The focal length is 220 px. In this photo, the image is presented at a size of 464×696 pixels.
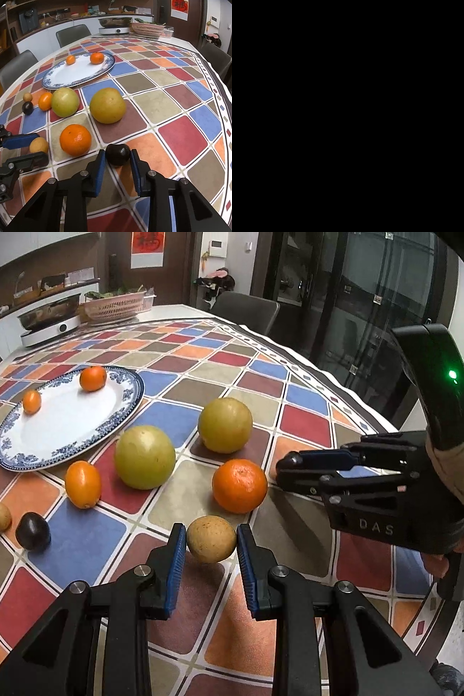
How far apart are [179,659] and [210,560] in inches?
2.72

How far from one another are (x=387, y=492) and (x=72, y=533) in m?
0.214

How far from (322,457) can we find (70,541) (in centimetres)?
21.2

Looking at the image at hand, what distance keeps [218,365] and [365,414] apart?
273 mm

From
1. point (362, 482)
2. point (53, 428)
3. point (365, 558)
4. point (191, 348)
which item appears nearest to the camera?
point (362, 482)

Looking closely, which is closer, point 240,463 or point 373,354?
point 240,463

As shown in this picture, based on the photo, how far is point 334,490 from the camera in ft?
0.402

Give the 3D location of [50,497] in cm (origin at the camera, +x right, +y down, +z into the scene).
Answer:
(-15.6, 2.7, 14.0)

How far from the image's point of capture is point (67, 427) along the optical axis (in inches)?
7.68

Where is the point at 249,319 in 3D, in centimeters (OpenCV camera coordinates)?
(7.3, -51.0, 65.4)

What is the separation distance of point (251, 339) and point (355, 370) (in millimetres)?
967

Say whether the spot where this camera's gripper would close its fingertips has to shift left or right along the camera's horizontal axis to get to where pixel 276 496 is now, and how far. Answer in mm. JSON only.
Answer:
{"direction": "right", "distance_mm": 50}

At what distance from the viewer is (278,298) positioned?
161.0 centimetres

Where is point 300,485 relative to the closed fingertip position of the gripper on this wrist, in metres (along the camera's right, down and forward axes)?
(0.063, -0.026, 0.027)

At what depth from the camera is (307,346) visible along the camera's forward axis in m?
1.392

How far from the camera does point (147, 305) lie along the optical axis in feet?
2.422

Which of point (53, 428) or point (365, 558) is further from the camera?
point (53, 428)

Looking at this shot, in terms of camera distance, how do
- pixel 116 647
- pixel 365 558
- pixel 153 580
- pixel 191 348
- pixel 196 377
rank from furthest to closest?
pixel 191 348 > pixel 196 377 > pixel 365 558 > pixel 153 580 > pixel 116 647

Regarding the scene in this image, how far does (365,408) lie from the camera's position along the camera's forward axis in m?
0.349

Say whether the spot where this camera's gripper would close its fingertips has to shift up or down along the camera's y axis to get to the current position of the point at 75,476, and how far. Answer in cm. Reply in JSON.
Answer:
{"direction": "up", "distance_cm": 3.3}

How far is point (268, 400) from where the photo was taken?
288 millimetres

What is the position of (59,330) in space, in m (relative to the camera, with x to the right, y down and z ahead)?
(-0.545, -0.456, 0.449)

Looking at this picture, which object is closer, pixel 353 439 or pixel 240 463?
pixel 240 463

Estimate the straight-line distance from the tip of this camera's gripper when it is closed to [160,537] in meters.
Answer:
0.040

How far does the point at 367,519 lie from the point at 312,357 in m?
1.562

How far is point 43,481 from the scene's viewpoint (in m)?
0.148

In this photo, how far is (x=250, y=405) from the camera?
27.2cm
